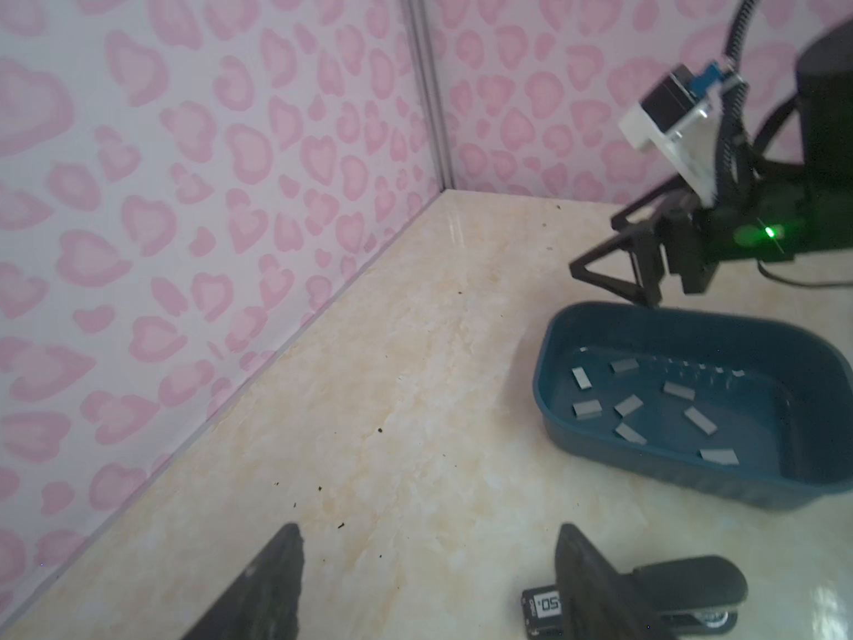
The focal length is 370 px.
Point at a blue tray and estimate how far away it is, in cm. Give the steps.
Pixel: (773, 383)
Edges: (687, 486), (733, 316)
Apparent size = √((733 - 687)² + (486 - 316)²) = 176 px
Real size ≈ 16.6 cm
Depth = focal length × real size / apparent size = 370 × 16.6 / 176 = 34.9 cm
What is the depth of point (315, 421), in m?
0.487
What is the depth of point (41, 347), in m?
0.398
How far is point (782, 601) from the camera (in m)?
0.273
